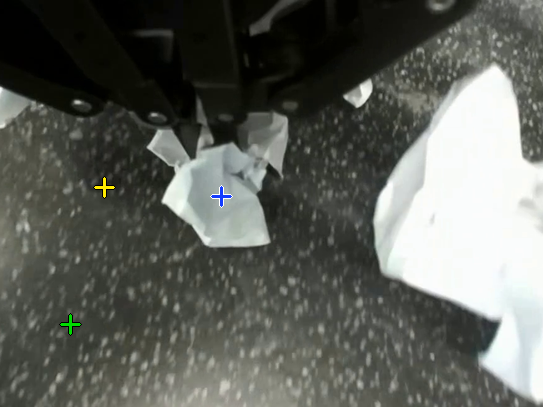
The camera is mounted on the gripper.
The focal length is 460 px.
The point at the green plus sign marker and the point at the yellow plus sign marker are 51 millimeters apart.
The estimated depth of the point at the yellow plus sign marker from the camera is 178 millimeters.
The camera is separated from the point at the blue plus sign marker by 158 millimeters.
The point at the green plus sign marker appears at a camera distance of 161 millimeters.
